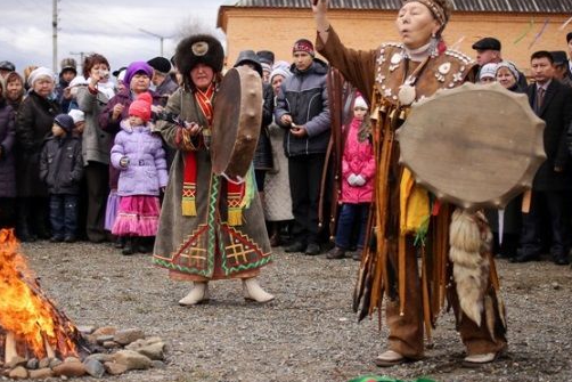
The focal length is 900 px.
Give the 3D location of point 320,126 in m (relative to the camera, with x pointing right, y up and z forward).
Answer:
(0.38, 0.71, 9.89)

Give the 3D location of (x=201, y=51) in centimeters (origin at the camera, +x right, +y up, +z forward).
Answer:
(-66, 108, 692)

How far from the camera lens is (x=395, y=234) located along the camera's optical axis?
16.5 feet

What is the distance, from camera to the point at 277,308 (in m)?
6.96

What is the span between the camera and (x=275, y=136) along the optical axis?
10.6 meters

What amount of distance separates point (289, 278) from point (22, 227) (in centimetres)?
412

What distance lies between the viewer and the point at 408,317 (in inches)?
200

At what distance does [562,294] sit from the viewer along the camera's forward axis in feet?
25.2

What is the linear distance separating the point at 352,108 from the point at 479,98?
17.8 feet

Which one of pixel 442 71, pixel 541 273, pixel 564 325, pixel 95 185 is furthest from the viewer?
pixel 95 185

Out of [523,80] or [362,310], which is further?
[523,80]

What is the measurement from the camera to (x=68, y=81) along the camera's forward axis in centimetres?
1285

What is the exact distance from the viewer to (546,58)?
372 inches

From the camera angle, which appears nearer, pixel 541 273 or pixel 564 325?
pixel 564 325

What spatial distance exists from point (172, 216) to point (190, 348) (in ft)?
5.51

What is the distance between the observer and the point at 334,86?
9953 millimetres

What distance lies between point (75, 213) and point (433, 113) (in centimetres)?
695

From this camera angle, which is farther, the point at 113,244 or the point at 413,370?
the point at 113,244

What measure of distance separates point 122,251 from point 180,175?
3.28 meters

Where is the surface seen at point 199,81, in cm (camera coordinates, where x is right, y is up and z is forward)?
(-68, 86, 702)

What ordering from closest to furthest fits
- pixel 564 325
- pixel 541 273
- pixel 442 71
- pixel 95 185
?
1. pixel 442 71
2. pixel 564 325
3. pixel 541 273
4. pixel 95 185

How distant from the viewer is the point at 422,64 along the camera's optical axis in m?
5.05

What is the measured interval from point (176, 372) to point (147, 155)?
515cm
